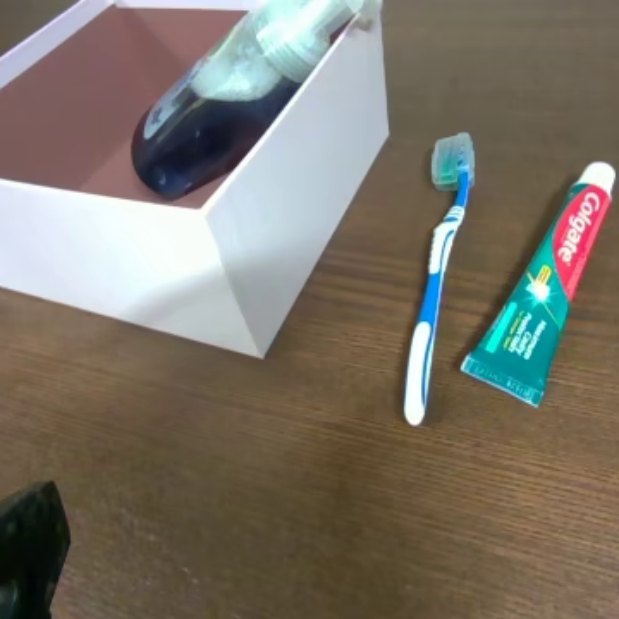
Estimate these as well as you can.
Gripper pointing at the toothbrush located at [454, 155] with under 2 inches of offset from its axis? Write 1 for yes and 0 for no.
0

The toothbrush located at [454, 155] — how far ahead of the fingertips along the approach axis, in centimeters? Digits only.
26.2

